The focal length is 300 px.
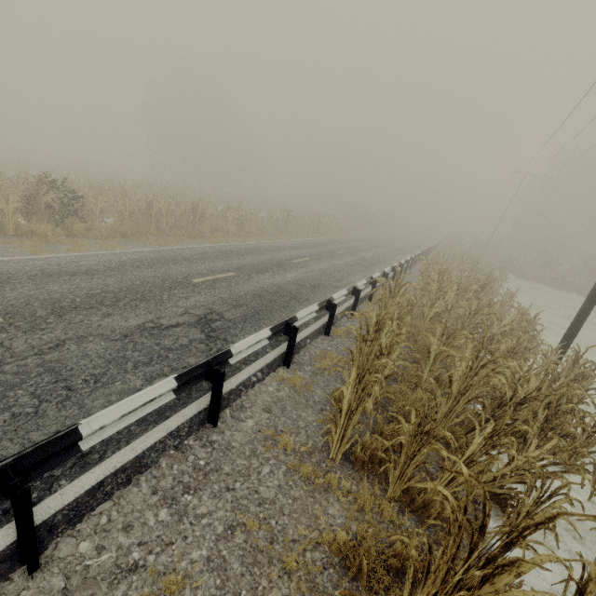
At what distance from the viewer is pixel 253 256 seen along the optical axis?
12.9m

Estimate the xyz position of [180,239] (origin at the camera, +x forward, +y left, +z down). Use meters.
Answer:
(13.92, 5.50, -2.72)

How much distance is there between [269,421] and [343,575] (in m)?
1.98

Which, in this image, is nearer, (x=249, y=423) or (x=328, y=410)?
(x=249, y=423)

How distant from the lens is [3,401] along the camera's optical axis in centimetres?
347

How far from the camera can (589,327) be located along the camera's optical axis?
1859cm

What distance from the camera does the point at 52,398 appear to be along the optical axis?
12.1 feet

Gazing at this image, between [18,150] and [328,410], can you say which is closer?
[328,410]

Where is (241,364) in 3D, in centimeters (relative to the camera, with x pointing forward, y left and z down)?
(530, 100, 119)

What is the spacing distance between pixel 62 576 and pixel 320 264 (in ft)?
41.7

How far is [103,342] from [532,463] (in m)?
6.46

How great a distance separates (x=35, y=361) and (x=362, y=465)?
15.4 feet

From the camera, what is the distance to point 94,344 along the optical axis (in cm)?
481

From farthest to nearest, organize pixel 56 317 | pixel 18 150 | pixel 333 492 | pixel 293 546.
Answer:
pixel 18 150 → pixel 56 317 → pixel 333 492 → pixel 293 546

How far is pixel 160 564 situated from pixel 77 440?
128cm

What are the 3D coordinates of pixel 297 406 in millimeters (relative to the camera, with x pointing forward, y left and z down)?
(4832, 8, 1759)

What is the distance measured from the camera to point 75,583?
2336 mm

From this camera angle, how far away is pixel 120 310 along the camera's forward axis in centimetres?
599

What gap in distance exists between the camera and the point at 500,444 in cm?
330

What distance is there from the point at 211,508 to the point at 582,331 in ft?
73.7

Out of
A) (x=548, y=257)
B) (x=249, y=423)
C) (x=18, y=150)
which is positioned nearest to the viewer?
(x=249, y=423)
